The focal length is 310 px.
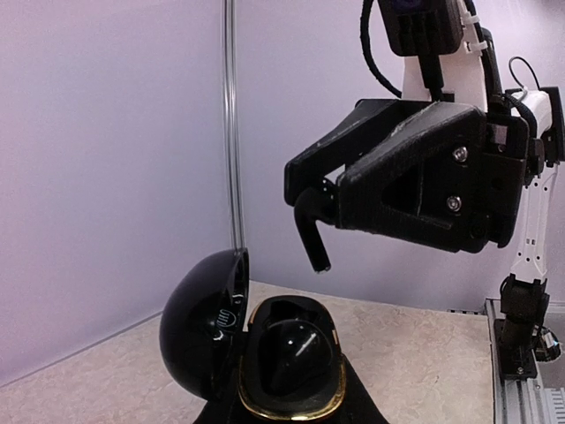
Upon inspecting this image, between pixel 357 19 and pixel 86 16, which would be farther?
pixel 357 19

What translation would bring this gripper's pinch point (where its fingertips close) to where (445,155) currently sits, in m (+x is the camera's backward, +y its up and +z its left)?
(-0.021, 0.074, -0.065)

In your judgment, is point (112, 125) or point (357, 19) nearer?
point (112, 125)

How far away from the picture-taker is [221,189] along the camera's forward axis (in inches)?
36.45

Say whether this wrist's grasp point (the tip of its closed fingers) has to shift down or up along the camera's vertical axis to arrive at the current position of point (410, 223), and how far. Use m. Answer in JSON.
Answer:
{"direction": "up", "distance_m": 0.047}

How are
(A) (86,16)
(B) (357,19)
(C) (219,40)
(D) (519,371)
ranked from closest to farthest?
(D) (519,371), (A) (86,16), (B) (357,19), (C) (219,40)

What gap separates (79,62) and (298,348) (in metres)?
0.696

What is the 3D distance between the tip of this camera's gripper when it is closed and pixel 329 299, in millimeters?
686

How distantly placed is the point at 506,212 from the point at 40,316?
702mm

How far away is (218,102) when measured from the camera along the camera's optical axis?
885 mm

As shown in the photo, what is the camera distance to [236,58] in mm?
892

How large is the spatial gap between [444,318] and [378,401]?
30.3 cm

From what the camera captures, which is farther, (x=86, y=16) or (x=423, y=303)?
(x=423, y=303)

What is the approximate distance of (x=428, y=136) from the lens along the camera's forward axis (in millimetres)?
100

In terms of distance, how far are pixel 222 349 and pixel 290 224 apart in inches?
32.64

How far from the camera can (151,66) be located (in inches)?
26.03

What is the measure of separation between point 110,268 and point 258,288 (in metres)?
0.396

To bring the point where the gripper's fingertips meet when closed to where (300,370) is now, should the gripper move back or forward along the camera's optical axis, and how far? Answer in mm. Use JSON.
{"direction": "back", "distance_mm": 29}

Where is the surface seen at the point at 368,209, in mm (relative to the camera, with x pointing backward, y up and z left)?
(-95, 1, -26)

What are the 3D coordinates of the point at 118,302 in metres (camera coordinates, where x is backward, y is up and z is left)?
(-0.627, -0.205, 0.377)

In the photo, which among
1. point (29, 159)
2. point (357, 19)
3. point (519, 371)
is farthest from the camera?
point (357, 19)

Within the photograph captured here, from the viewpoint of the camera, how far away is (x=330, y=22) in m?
0.726

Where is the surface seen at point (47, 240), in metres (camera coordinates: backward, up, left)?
(-0.480, -0.054, 0.455)

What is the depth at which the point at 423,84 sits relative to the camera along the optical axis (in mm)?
147

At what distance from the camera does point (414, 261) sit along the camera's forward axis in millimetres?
732

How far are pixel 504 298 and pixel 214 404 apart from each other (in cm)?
56.4

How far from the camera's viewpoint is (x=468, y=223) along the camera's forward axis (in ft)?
0.395
